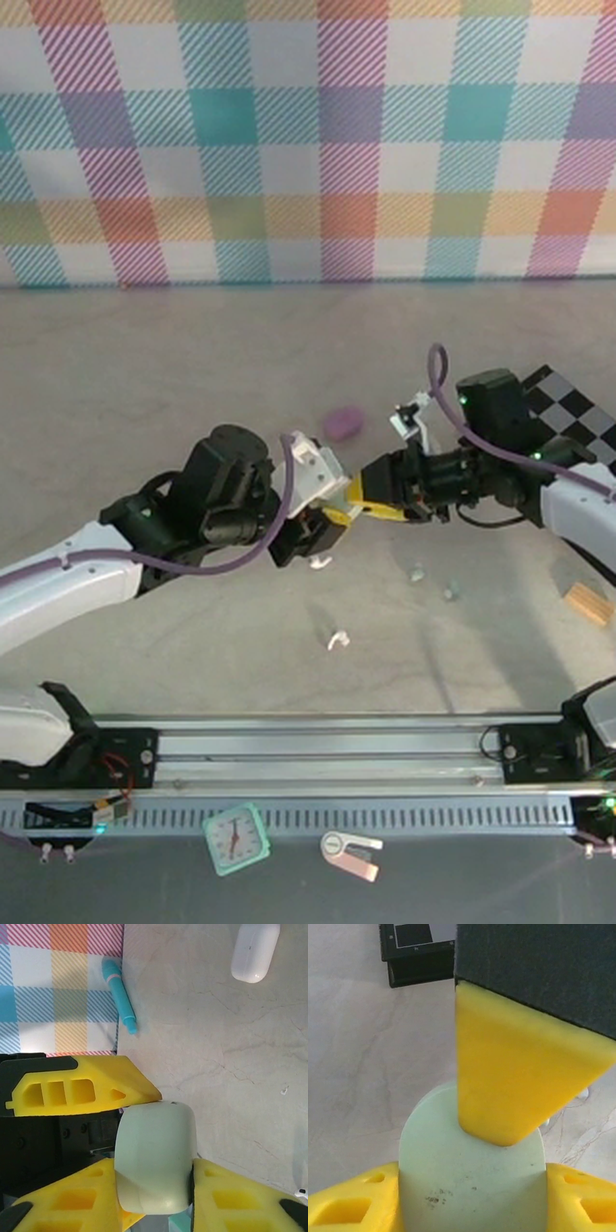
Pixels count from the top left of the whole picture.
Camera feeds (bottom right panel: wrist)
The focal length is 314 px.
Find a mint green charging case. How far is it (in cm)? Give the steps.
Pixel: (471, 1187)
Opposite edges: (399, 1167), (545, 1167)
Size in pixels = 545 − 399 = 146 px
Physical size ≈ 3.7 cm
Distance = focal length × physical size / size in pixels = 314 × 3.7 / 146 = 8.0 cm
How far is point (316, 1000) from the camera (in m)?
0.361
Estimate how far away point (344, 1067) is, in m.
0.314
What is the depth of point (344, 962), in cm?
39.3
